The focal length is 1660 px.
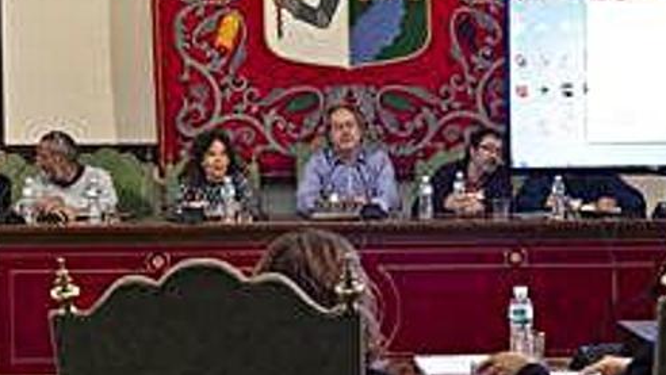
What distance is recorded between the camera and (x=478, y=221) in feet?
22.5

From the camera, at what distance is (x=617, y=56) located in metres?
4.81

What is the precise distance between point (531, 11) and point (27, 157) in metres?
4.26

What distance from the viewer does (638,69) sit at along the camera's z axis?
4.79 metres

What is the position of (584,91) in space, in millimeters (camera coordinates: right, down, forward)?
(746, -286, 4901)

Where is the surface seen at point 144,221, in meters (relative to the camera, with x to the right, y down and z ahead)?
(-0.81, 0.15, 7.17)

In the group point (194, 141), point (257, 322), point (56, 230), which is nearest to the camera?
point (257, 322)

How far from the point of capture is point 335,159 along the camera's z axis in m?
7.62

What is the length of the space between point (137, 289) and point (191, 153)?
4.83 meters

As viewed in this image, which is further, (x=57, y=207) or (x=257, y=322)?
(x=57, y=207)

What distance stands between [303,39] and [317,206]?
4.69ft

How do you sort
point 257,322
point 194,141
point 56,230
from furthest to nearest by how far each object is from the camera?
point 194,141 → point 56,230 → point 257,322

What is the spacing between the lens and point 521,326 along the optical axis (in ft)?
13.0

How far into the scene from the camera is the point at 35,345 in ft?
22.7

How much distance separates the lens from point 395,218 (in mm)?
7090

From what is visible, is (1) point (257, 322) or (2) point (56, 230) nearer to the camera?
(1) point (257, 322)

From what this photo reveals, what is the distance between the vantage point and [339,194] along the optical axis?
7538mm

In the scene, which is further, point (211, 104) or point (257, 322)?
point (211, 104)

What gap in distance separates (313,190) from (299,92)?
1163 millimetres

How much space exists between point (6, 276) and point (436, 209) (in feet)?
6.50

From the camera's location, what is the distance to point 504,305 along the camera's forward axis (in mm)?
6885

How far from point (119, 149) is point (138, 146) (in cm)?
10

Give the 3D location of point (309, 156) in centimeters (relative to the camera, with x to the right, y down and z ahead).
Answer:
(-12, -15, 820)
